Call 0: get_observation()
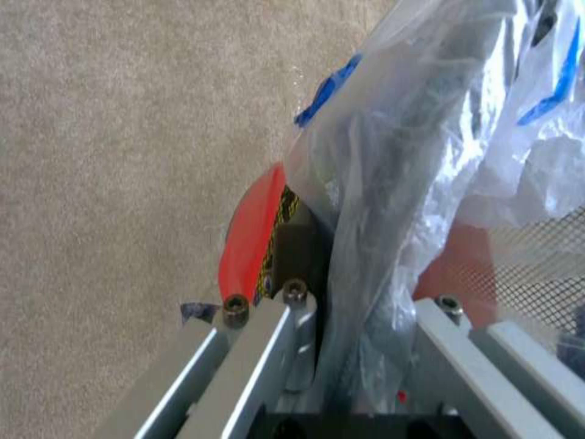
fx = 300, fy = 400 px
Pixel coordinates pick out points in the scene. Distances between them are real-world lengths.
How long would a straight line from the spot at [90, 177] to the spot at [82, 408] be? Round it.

Around 21 centimetres, point to point.

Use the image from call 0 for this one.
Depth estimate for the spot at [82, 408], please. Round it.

Estimated at 35 centimetres.

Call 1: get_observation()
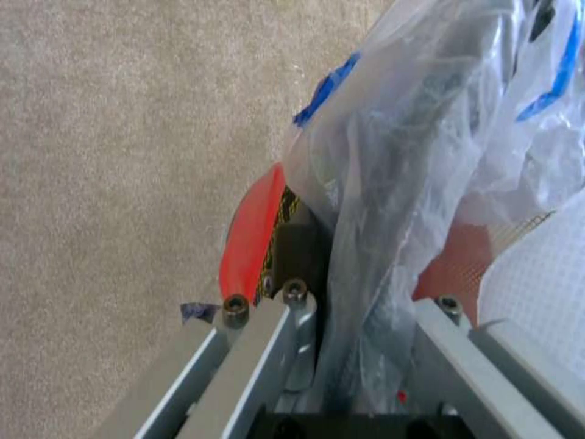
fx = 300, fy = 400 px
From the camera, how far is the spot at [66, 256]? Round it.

That's 37 centimetres.

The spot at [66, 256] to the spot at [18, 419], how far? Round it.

It comes to 14 centimetres.

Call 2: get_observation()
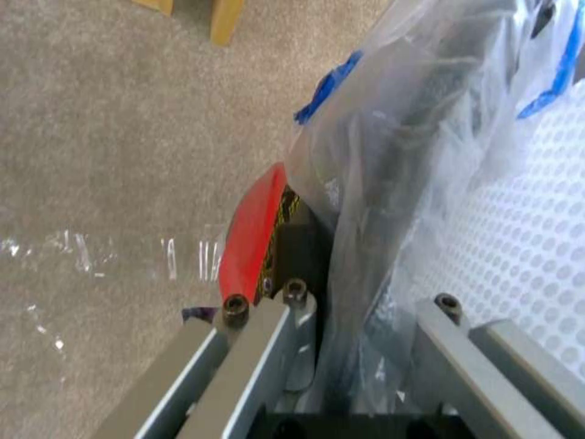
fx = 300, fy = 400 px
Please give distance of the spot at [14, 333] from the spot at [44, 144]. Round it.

About 16 centimetres.

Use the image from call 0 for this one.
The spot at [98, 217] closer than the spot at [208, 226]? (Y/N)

Y.

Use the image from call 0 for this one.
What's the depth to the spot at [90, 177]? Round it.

I'd estimate 39 centimetres.

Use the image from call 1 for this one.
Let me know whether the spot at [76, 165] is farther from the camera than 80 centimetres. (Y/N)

N.

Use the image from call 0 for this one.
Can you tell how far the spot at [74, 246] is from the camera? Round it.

Maybe 37 centimetres.

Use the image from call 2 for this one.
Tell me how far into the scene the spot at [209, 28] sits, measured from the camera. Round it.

Roughly 46 centimetres from the viewpoint.

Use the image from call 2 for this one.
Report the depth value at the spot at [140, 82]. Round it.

Maybe 40 centimetres.

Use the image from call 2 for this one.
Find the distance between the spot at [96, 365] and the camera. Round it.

About 36 centimetres from the camera.

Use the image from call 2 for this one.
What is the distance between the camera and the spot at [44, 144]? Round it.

I'd estimate 35 centimetres.

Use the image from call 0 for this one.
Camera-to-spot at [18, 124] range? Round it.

Depth: 36 centimetres.

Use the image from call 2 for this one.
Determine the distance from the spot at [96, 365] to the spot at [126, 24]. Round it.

I get 34 centimetres.

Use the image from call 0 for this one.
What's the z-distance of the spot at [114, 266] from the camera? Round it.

Somewhere near 39 centimetres.

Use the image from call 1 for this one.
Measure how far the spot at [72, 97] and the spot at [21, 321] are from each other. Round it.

Estimated: 22 centimetres.

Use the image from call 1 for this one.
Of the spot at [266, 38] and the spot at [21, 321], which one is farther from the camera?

It would be the spot at [266, 38].

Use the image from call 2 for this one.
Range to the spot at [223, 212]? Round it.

Maybe 45 centimetres.

